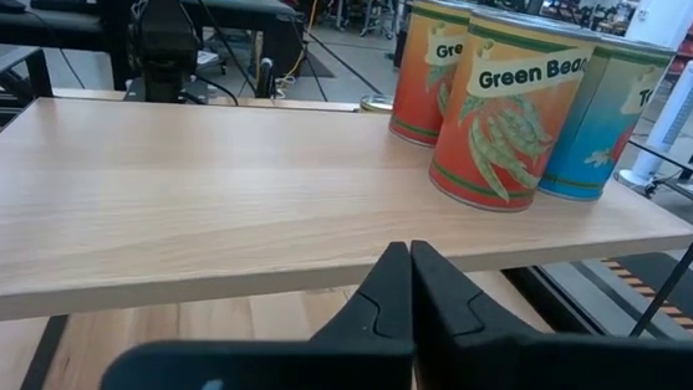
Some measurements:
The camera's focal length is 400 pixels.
**Question:** How far apart are pixel column 417, row 261 and pixel column 97, row 62 in real space, point to point?
**Answer:** 105.5 centimeters.

**Question:** Estimate how far from the lens pixel column 76, row 158 is.
**Answer:** 21.3 centimeters.

**Question:** Pixel column 97, row 62 and pixel column 381, row 9: which is further from the camera?
**Answer:** Pixel column 381, row 9.

